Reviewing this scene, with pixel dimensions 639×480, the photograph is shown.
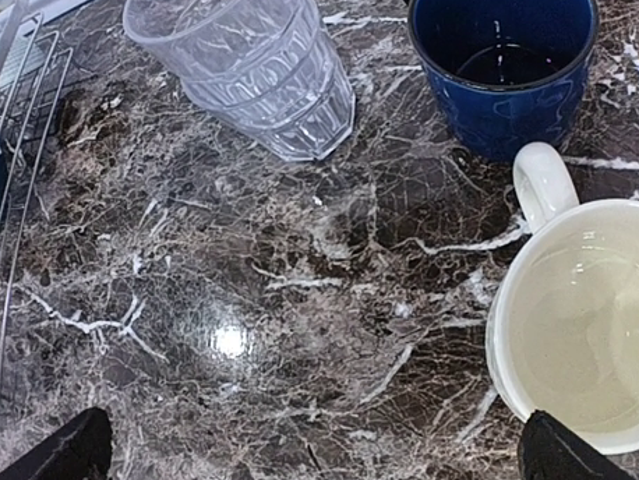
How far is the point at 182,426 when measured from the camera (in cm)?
28.8

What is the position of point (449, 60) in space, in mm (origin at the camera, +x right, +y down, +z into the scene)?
(74, -100, 249)

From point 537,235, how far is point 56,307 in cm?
36.6

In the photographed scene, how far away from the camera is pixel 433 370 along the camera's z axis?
24.2 centimetres

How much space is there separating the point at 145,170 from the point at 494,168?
257 millimetres

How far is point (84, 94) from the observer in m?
0.42

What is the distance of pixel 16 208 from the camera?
42.1 cm

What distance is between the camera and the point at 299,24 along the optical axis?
0.672 ft

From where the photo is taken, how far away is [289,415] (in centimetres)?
26.5

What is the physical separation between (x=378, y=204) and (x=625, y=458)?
199 mm

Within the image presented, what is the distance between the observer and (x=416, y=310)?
0.25 meters

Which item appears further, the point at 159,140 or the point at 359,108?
the point at 159,140

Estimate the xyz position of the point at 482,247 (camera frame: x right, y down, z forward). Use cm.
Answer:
(8.8, 0.5, 24.9)

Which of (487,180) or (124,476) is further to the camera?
(124,476)

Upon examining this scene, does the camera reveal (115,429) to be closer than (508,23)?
No

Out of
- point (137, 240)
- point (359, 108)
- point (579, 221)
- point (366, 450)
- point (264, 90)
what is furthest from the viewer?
point (137, 240)

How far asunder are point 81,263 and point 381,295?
249mm

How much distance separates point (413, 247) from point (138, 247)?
202 mm

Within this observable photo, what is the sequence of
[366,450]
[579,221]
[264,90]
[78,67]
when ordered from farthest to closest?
[78,67] > [366,450] > [264,90] > [579,221]

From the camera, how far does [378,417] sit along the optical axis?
24.6 centimetres

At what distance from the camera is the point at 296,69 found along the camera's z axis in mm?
220

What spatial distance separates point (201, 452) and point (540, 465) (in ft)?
0.80

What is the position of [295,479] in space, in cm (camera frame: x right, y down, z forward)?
(-1.4, 13.8, 25.3)
